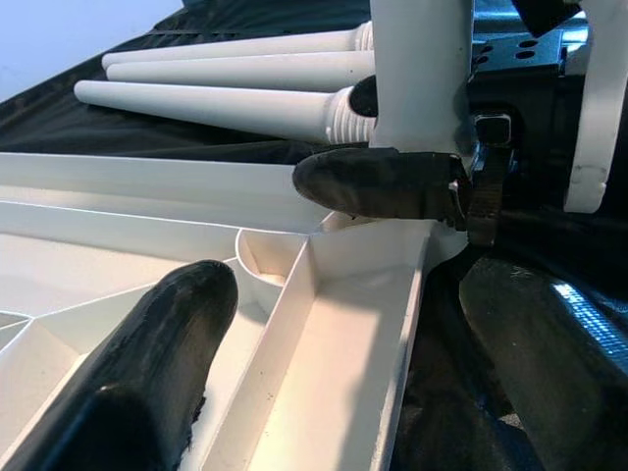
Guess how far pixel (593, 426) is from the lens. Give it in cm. About 6.1 cm from the camera.
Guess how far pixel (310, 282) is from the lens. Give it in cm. About 19.4 cm from the camera.
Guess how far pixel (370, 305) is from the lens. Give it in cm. About 18.8 cm from the camera.
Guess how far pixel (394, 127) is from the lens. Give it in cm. About 17.6 cm from the camera.
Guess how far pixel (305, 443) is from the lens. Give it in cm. About 14.9 cm from the camera.
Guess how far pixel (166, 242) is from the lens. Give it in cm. About 22.8 cm from the camera.
